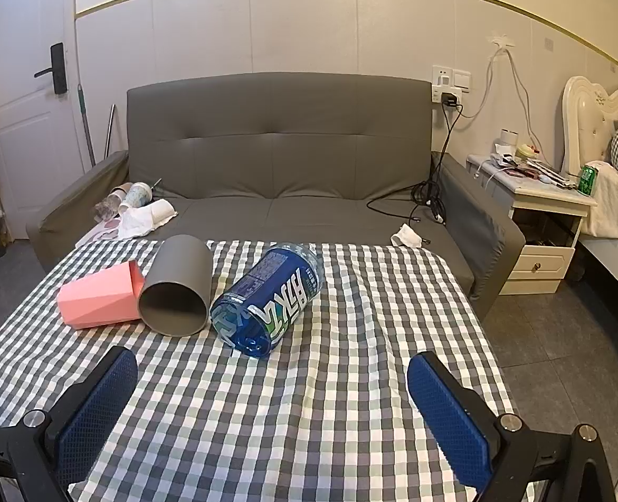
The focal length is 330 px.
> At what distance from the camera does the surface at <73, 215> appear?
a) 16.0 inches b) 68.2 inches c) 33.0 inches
c)
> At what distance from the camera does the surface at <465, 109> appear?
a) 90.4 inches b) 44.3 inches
b)
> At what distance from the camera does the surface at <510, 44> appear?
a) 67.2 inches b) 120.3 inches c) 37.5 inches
c)
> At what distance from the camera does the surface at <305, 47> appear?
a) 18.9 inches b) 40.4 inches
b)
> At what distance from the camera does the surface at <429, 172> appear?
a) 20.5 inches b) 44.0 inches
b)
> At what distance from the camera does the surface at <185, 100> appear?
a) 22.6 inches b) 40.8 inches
b)
